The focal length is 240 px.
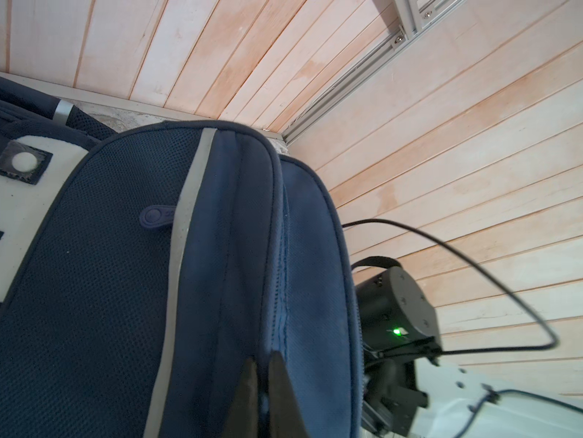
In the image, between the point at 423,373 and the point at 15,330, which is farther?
the point at 423,373

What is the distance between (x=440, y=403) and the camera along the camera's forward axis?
0.250 meters

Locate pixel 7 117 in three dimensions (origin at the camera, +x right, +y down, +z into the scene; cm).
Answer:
(-22.0, -7.4, 16.5)

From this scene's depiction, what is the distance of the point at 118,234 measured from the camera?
0.131m

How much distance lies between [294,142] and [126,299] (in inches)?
29.55

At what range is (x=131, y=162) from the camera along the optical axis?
0.149m

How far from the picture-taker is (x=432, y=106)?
2.056 ft

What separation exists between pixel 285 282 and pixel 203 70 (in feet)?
1.487

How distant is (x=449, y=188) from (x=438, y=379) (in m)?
0.479

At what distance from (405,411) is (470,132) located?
57.8cm

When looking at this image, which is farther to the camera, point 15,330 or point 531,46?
point 531,46

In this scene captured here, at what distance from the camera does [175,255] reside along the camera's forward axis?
0.123 meters

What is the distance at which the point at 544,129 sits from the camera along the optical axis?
1.795 ft

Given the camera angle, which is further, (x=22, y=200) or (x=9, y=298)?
(x=22, y=200)

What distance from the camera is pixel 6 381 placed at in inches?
3.71

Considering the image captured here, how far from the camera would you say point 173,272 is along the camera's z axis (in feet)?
0.397

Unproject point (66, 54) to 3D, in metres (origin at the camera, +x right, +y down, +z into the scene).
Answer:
(-0.297, -0.204, 0.294)
